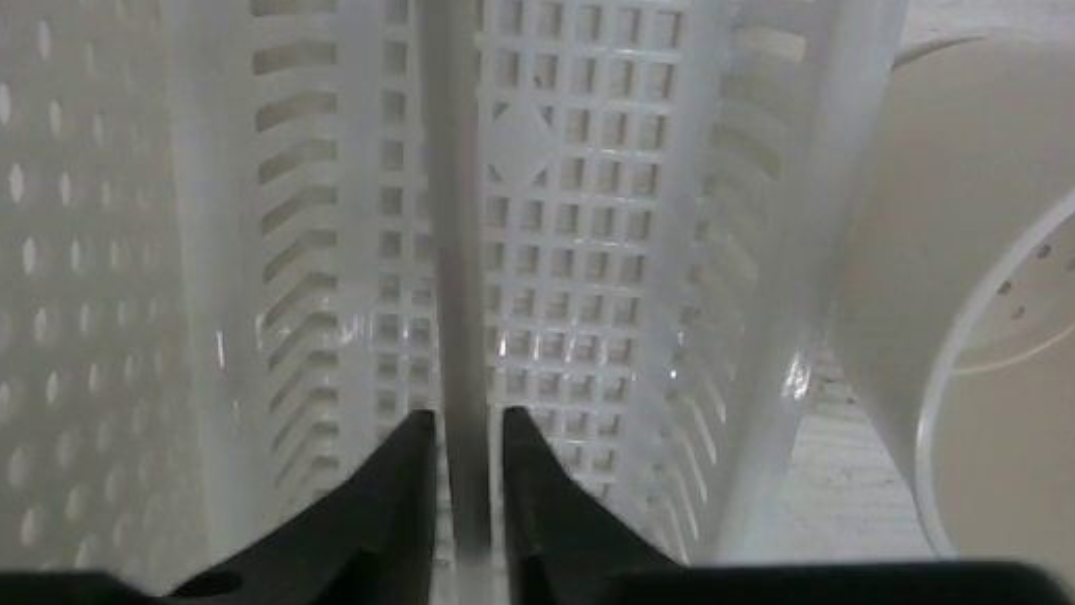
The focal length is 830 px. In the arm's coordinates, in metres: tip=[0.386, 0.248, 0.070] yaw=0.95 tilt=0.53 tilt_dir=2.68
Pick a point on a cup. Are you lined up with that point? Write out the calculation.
Cup: at (1059, 333)
Spot straight below the gripper: (488, 355)
Error right in the image ~ 0.118 m
Error up in the image ~ 0.007 m
Image right, in the arm's axes = (cos(yaw), sin(yaw)) = (cos(0.95), sin(0.95)) = (0.582, 0.813)
Image up, in the arm's axes = (-sin(yaw), cos(yaw)) = (-0.813, 0.582)
Move = error right * image right + error up * image up = 0.118 * (0.582, 0.813) + 0.007 * (-0.813, 0.582) = (0.063, 0.100) m
Goal = tip + move = (0.386, 0.248) + (0.063, 0.100) = (0.449, 0.348) m
Distance to move = sqrt(0.063**2 + 0.100**2) = 0.118 m
Lined up (within 0.02 m)? 0.118 >= 0.02, so no
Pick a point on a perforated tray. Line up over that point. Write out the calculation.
Perforated tray: at (38, 229)
Spot straight below the gripper: (488, 355)
Error right in the image ~ -0.047 m
Error up in the image ~ 0.045 m
Image right, in the arm's axes = (cos(yaw), sin(yaw)) = (cos(0.95), sin(0.95)) = (0.582, 0.813)
Image up, in the arm's axes = (-sin(yaw), cos(yaw)) = (-0.813, 0.582)
Move = error right * image right + error up * image up = -0.047 * (0.582, 0.813) + 0.045 * (-0.813, 0.582) = (-0.064, -0.012) m
Goal = tip + move = (0.386, 0.248) + (-0.064, -0.012) = (0.322, 0.236) m
Distance to move = sqrt((-0.064)**2 + (-0.012)**2) = 0.065 m
Already lined up (within 0.02 m)? 0.065 >= 0.02, so no
